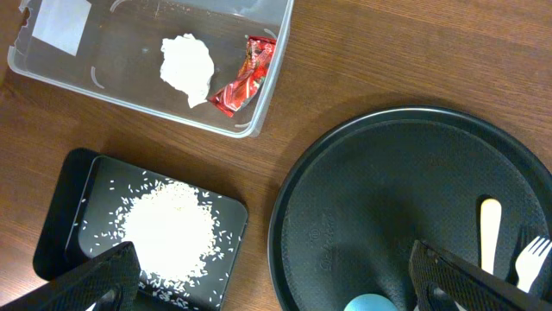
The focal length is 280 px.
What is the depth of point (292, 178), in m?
0.375
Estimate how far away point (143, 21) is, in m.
0.431
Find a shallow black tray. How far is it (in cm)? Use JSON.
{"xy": [390, 181], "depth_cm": 37.1}
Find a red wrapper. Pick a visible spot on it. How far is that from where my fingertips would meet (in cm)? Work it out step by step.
Where the fingertips would meet: pixel (274, 255), depth ≈ 9.5 cm
Red wrapper: pixel (235, 95), depth ≈ 37.5 cm
Ahead = object depth - fingertip depth = 37.5 - 9.5 = 28.0 cm
Right of the fingertips ≈ -5.6 cm
Down from the fingertips ≈ -11.5 cm
Total distance = √(ahead² + right² + down²) = √(28.0² + (-5.6)² + (-11.5)²) = 30.8 cm
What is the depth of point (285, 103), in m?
0.398
